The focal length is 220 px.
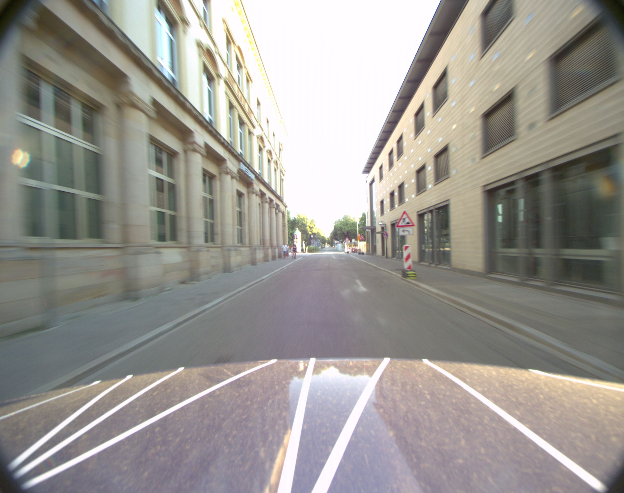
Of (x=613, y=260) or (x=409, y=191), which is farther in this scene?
(x=409, y=191)

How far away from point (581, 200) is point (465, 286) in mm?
5207

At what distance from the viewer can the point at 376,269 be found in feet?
47.7

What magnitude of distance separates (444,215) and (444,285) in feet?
16.7

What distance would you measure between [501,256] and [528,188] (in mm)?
2370

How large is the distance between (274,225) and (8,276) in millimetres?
19746

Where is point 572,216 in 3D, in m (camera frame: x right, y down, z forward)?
(16.37, -2.03, 13.84)

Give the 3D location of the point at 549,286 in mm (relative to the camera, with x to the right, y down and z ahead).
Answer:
(6211, 997, 5765)

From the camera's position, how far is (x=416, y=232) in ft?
46.4

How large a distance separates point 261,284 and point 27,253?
6.85 metres

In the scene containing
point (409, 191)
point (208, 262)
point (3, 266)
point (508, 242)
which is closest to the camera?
point (3, 266)

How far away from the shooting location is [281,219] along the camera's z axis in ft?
86.3

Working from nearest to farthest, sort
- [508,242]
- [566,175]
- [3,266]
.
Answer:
1. [3,266]
2. [566,175]
3. [508,242]

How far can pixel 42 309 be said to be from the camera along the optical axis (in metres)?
3.94

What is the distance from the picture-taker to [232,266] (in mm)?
12523

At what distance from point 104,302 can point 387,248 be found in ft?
65.1

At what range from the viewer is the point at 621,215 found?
427cm

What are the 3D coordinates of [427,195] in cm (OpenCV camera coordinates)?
(648, -303, 1239)

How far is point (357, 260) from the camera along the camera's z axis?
2259cm

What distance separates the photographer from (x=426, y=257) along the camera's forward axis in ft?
45.4

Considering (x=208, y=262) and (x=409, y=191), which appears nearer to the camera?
(x=208, y=262)

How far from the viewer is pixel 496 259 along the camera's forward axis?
25.9ft

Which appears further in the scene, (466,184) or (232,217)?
(232,217)
